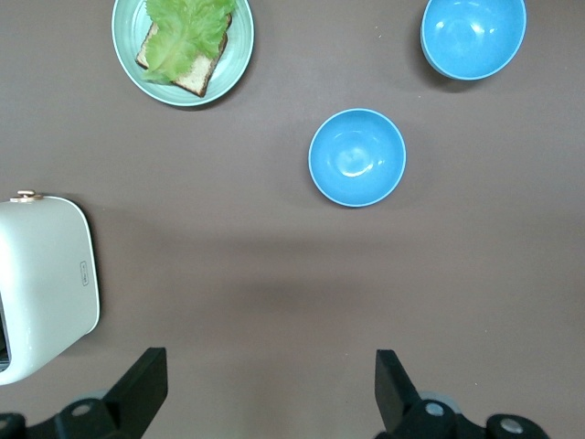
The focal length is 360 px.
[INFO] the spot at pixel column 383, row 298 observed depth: 0.576m.
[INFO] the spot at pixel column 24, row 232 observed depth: 0.428m.
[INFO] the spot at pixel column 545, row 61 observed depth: 0.508m.
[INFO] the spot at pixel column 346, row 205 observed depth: 0.506m.
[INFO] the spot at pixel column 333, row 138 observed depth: 0.517m.
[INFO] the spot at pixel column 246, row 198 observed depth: 0.550m.
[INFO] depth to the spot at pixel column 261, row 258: 0.567m.
